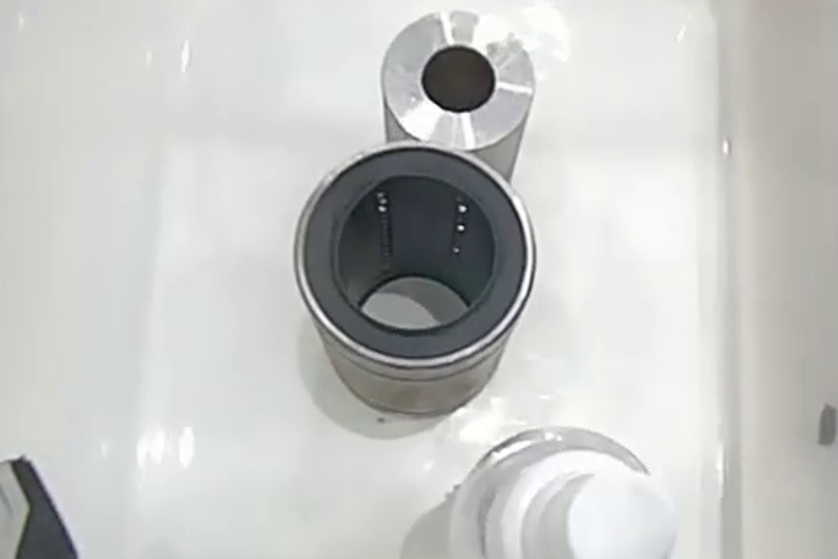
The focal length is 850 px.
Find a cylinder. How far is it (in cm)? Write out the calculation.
Position in the image: (456, 74)
Opposite edges: (383, 60), (529, 107)
Apparent size = √((529 − 383)² + (107 − 60)²) = 153 px
Actual size ≈ 3.8 cm
Distance from the camera = focal length × actual size ÷ apparent size = 850 × 3.8 ÷ 153 = 21.1 cm
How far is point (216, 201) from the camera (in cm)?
24.7
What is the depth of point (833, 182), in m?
0.21
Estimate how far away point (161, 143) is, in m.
0.25
